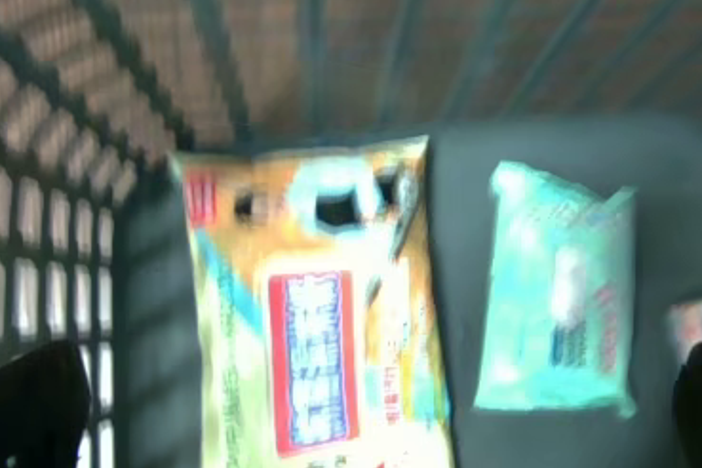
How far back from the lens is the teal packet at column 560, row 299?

About 0.320 metres

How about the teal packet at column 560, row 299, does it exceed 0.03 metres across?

Yes

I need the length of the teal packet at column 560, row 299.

About 0.119 metres

